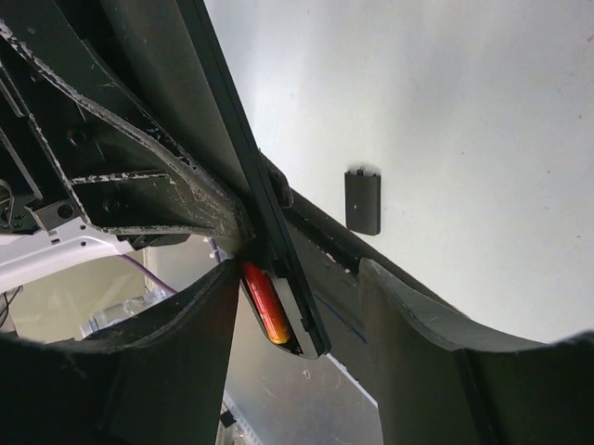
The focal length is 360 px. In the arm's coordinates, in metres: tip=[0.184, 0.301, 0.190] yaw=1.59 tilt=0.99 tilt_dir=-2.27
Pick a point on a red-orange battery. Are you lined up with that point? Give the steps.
Red-orange battery: pixel (261, 286)
Going straight down, the gripper lands at: (298, 265)
Offset right in the picture ≈ -0.002 m
Offset up in the picture ≈ -0.006 m
Picture right, in the arm's axes = (cos(yaw), sin(yaw)) = (cos(1.59), sin(1.59)) = (-0.019, 1.000)
Picture up, in the arm's axes = (-sin(yaw), cos(yaw)) = (-1.000, -0.019)
Move = offset right * picture right + offset up * picture up = -0.002 * (-0.019, 1.000) + (-0.006) * (-1.000, -0.019) = (0.006, -0.002) m
Target = tip + move = (0.184, 0.301) + (0.006, -0.002) = (0.190, 0.299) m
Length of the move = sqrt(0.006^2 + (-0.002)^2) = 0.006 m
Lined up (within 0.02 m)? 0.006 < 0.02, so yes
